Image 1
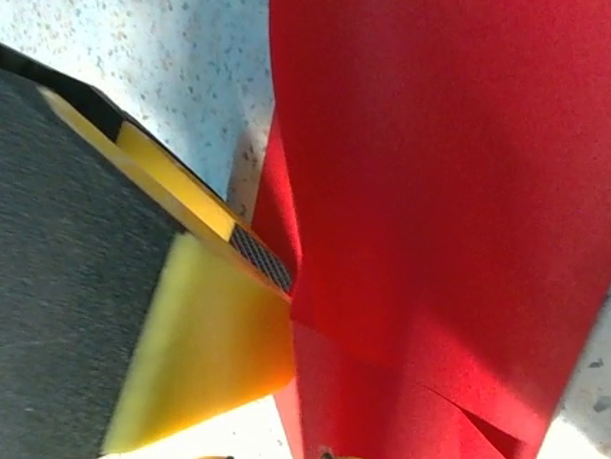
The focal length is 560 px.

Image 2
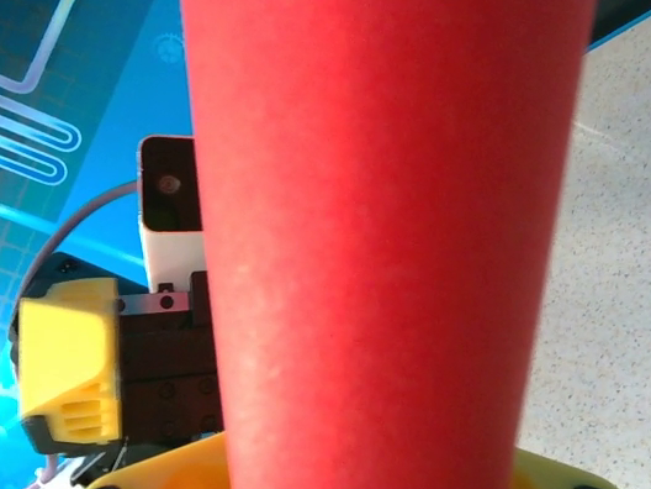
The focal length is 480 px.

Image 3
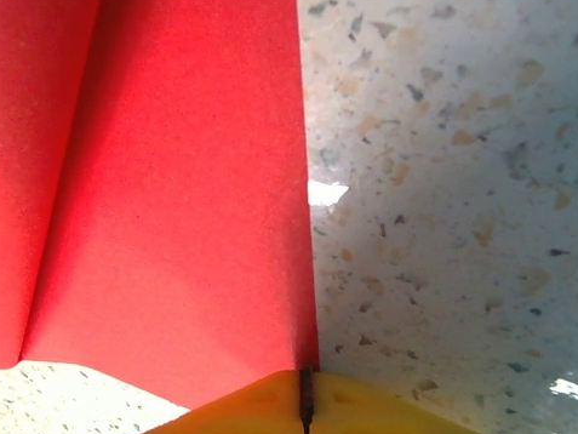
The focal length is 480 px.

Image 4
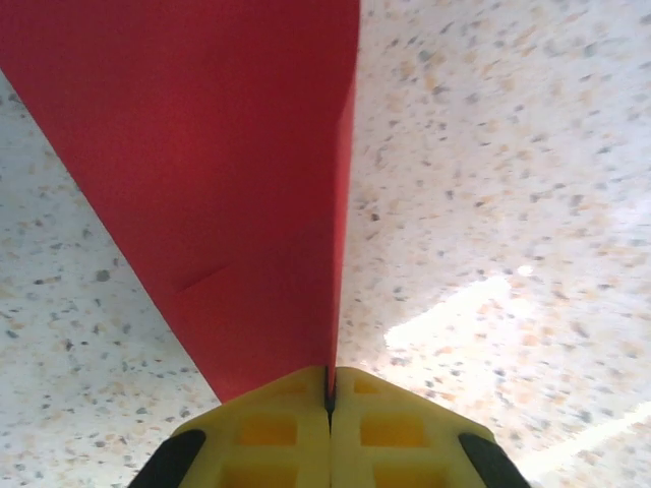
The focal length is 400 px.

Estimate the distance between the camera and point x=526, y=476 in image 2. ~64 millimetres
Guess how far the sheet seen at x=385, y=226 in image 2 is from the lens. ~43 millimetres
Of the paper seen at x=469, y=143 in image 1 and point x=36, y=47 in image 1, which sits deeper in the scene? Point x=36, y=47 in image 1
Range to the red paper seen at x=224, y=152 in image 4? ~104 millimetres
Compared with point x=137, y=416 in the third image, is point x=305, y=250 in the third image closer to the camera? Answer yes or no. Yes
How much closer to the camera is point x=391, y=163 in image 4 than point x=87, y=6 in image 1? 126 millimetres
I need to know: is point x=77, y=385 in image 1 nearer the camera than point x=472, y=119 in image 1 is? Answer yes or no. Yes
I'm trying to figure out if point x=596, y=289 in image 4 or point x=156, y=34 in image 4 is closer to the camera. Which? Point x=156, y=34 in image 4
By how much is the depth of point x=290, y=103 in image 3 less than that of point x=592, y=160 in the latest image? 47 millimetres
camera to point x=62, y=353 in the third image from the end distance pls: ~133 millimetres
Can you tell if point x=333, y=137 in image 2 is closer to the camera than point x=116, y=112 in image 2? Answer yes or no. Yes
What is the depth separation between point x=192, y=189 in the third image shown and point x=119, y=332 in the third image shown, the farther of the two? ~36 millimetres
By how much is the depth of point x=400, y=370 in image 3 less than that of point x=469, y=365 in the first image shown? 36 millimetres
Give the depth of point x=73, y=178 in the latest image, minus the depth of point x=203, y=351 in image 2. -100 millimetres
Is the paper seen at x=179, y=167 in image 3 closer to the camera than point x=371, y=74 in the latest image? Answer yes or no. Yes
